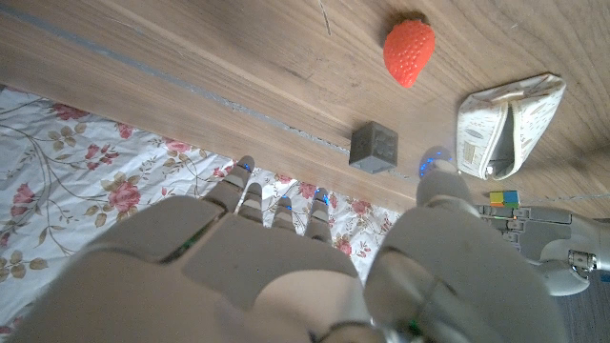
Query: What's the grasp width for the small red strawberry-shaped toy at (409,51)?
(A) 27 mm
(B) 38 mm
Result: B
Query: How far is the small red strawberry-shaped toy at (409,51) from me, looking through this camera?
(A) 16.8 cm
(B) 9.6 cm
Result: A
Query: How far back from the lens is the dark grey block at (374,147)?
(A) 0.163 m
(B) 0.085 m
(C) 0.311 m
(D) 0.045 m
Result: C
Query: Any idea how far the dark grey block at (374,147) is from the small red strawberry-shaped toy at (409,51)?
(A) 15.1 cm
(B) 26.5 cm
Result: A
